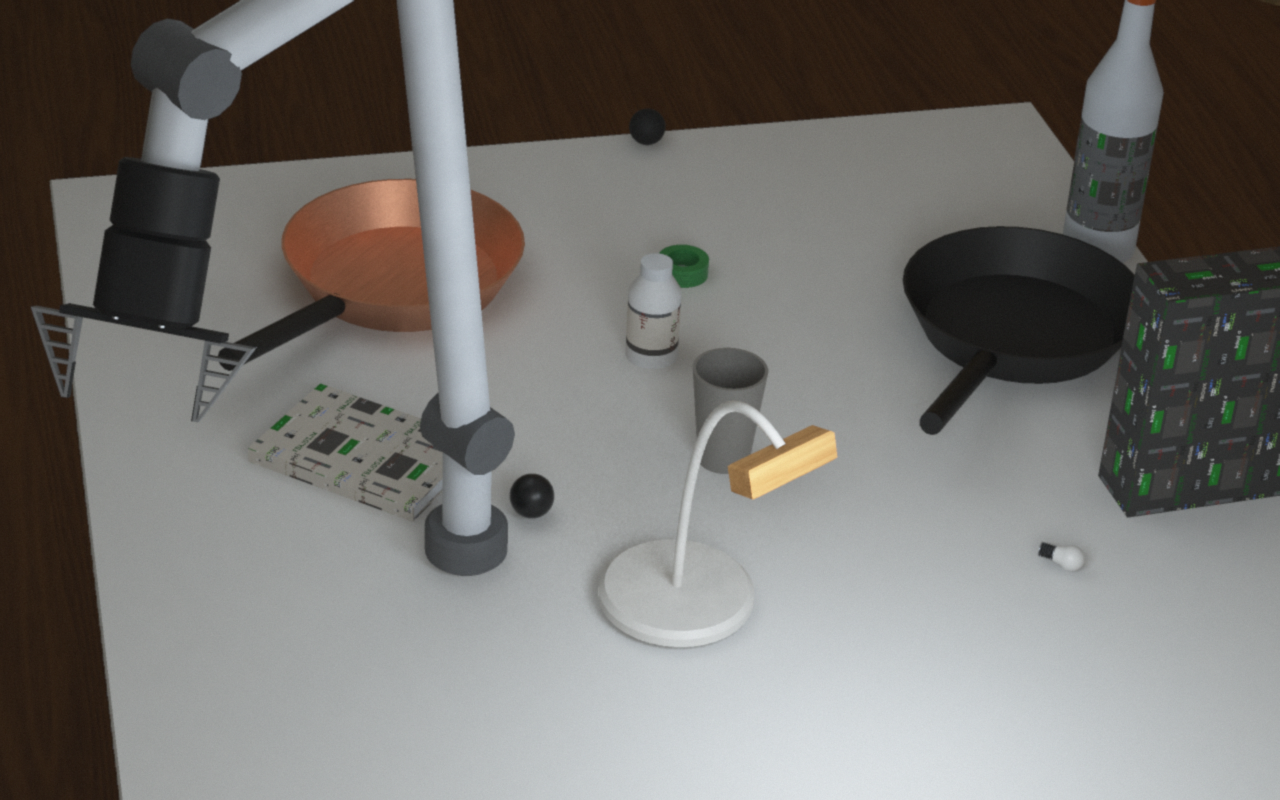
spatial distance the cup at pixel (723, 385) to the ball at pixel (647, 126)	0.54 m
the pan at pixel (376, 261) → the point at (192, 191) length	0.77 m
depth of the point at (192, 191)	1.86 m
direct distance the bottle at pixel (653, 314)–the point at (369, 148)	1.87 m
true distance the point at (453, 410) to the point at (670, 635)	0.26 m
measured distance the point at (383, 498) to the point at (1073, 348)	0.71 m
